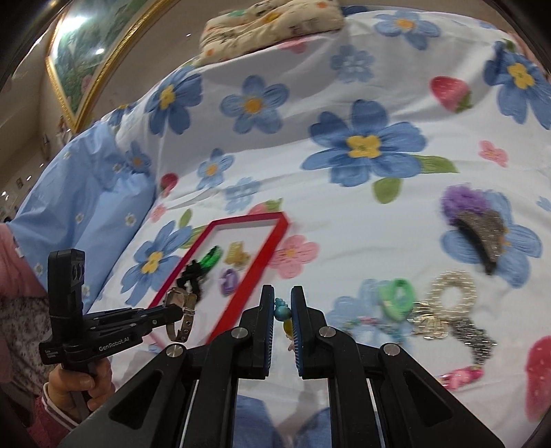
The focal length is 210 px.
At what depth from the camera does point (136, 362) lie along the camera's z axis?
231mm

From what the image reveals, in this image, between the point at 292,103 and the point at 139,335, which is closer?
the point at 139,335

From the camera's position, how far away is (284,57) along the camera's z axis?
38.0cm

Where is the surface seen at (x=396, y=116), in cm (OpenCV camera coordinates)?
(27.5, -28.2, 38.4)

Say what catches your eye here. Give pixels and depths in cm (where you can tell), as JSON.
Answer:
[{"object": "patterned cushion", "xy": [269, 24]}, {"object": "green clip", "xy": [395, 298], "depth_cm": 19.0}, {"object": "blue pillow", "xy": [79, 192]}, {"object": "colourful bead bracelet", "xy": [282, 312]}, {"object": "pearl scrunchie", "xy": [452, 293], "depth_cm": 16.6}, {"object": "flowered bedsheet", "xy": [344, 86], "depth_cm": 39.6}]

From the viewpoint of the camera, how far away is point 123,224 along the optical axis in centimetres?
62.3

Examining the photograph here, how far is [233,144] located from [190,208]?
0.736 ft

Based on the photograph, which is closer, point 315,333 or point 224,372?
point 224,372

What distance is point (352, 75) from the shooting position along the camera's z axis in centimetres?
37.5

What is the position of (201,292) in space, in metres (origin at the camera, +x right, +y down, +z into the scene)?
(-0.138, 0.099, 0.350)

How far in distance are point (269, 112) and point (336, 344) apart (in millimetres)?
538

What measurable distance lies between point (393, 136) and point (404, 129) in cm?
3.5

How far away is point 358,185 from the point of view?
0.346 metres

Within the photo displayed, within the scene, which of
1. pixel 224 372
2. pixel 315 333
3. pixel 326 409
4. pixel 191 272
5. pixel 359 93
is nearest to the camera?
pixel 224 372

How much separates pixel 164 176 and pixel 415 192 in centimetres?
79.2

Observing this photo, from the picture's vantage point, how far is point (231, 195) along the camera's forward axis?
53.2 centimetres

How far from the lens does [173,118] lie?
525mm

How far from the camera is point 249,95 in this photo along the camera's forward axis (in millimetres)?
456
